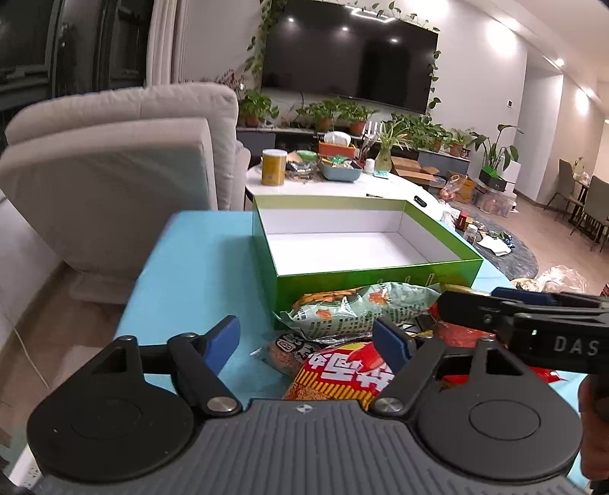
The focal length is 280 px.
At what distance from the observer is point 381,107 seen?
2334mm

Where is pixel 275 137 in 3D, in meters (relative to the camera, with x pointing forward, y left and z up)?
(2.212, 0.246, 0.968)

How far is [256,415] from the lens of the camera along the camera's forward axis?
0.188 feet

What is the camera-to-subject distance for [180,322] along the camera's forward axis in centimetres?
27.4

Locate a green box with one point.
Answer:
(365, 280)

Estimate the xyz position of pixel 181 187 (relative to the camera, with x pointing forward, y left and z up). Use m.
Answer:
(0.474, 0.224, 0.123)

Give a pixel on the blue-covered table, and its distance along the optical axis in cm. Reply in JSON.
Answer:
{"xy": [198, 267], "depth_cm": 35.8}

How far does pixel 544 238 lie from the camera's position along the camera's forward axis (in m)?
2.268

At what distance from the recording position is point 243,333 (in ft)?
0.904

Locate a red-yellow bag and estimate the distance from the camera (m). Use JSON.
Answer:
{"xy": [342, 377], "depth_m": 0.174}

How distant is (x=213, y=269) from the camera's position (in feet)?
1.183

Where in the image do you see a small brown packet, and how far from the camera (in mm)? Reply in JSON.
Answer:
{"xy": [287, 348], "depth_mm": 234}

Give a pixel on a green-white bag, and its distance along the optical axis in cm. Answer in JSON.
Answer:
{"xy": [357, 308], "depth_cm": 20.8}

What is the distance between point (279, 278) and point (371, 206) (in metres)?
0.280

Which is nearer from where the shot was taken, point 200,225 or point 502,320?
point 502,320

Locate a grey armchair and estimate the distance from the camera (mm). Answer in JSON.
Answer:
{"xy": [114, 171], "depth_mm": 407}

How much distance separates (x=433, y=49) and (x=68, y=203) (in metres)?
2.999

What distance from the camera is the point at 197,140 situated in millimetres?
406

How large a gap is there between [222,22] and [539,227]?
390.9 centimetres

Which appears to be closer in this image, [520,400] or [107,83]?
[520,400]

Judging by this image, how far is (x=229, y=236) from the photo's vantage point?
0.435 m

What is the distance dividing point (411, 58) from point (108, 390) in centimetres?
293.2

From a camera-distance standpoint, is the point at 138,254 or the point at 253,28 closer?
the point at 138,254
